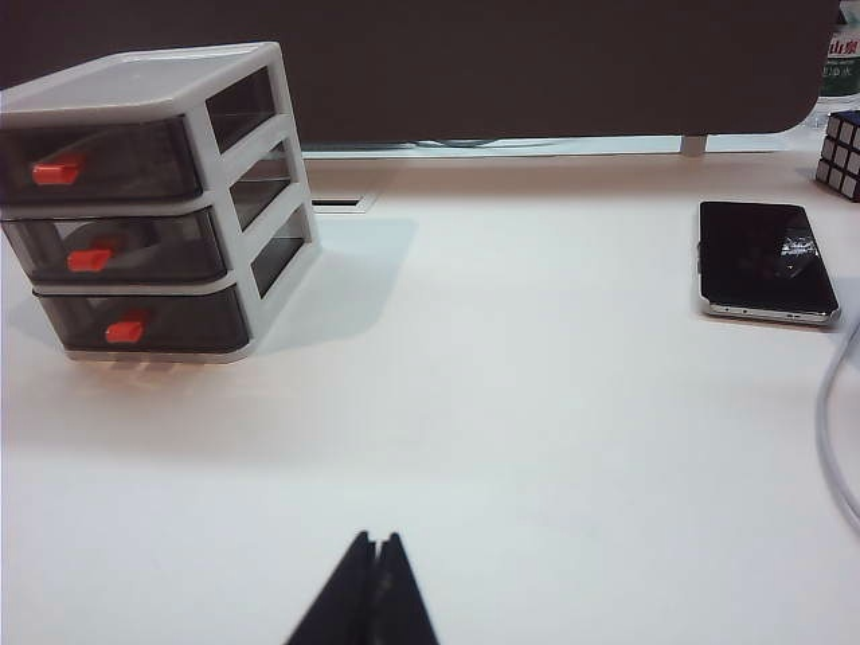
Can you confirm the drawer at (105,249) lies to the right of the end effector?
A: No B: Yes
A
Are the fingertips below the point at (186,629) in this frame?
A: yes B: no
B
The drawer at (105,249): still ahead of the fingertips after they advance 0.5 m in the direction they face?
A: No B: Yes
A
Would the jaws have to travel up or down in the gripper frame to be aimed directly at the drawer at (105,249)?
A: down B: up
A
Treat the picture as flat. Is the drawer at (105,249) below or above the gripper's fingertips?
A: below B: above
B
